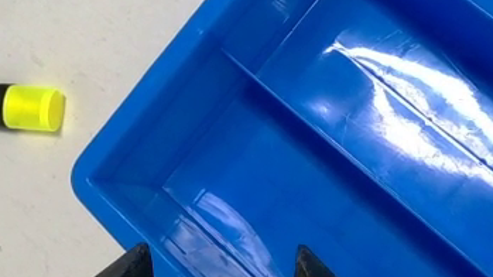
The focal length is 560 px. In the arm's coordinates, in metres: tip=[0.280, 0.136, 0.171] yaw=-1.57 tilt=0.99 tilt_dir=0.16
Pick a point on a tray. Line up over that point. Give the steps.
Tray: pixel (431, 88)
Going straight down, the gripper lands at: (304, 249)
Gap right in the picture ≈ 0.068 m
Gap up in the picture ≈ 0.084 m
Picture right, in the arm's axes = (cos(yaw), sin(yaw)) = (cos(-1.57), sin(-1.57)) = (0.001, -1.000)
Picture up, in the arm's axes = (-sin(yaw), cos(yaw)) = (1.000, 0.001)
Move = gap right * picture right + gap up * picture up = 0.068 * (0.001, -1.000) + 0.084 * (1.000, 0.001) = (0.084, -0.068) m
Target = tip + move = (0.280, 0.136) + (0.084, -0.068) = (0.364, 0.068) m
Length of the move = sqrt(0.084^2 + (-0.068)^2) = 0.108 m
Lined up already (within 0.02 m)? 0.108 >= 0.02, so no
